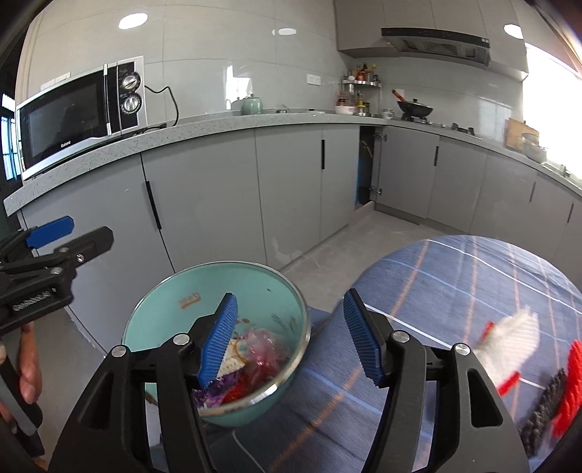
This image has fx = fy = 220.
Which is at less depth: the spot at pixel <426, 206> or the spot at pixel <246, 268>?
The spot at pixel <246, 268>.
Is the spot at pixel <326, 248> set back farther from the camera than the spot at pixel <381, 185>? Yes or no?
No.
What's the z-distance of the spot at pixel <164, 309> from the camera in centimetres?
About 28 centimeters.
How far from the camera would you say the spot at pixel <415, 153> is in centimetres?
About 138 centimeters.
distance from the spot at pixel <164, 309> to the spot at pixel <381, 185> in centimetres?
About 178 centimeters.
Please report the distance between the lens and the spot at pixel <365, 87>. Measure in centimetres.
About 183 centimeters.
